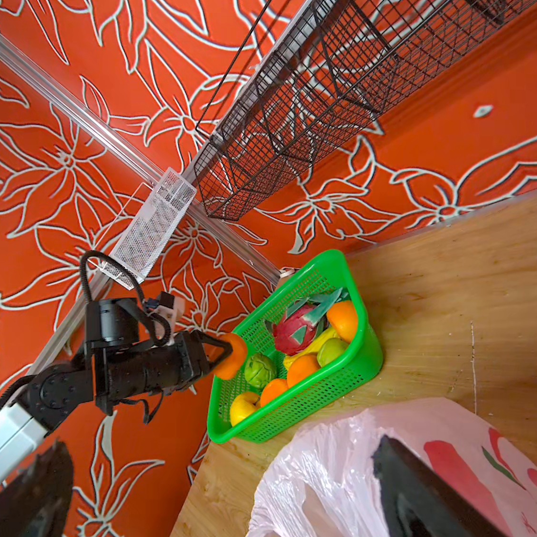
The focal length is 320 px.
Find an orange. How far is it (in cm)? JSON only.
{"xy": [342, 313], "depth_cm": 52.7}
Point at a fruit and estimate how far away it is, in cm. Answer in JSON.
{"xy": [244, 404], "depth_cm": 61.5}
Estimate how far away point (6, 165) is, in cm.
72.3
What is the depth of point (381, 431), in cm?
20.8
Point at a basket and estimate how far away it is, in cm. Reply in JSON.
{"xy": [323, 275], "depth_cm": 65.0}
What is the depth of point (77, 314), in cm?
71.8
